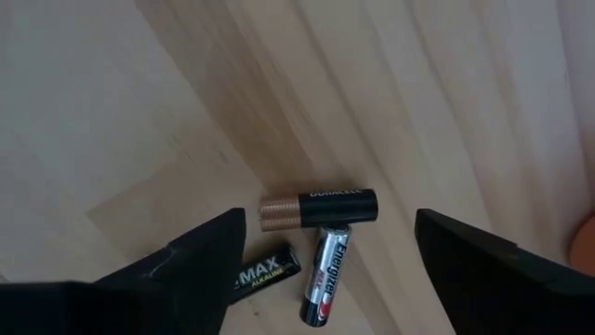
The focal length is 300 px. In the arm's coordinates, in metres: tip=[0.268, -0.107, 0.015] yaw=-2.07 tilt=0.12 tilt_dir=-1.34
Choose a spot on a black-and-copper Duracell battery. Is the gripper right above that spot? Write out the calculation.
Black-and-copper Duracell battery: at (331, 208)
Spot straight below the gripper: (323, 205)
Gap right in the picture ≈ 0.003 m
Gap up in the picture ≈ -0.002 m
Picture right, in the arm's axes = (cos(yaw), sin(yaw)) = (cos(-2.07), sin(-2.07)) = (-0.479, -0.878)
Picture up, in the arm's axes = (-sin(yaw), cos(yaw)) = (0.878, -0.479)
Move = gap right * picture right + gap up * picture up = 0.003 * (-0.479, -0.878) + (-0.002) * (0.878, -0.479) = (-0.003, -0.002) m
Goal = tip + move = (0.268, -0.107) + (-0.003, -0.002) = (0.265, -0.109) m
Distance to move = sqrt((-0.003)^2 + (-0.002)^2) = 0.004 m
Lined up (within 0.02 m)? 0.004 < 0.02, so yes
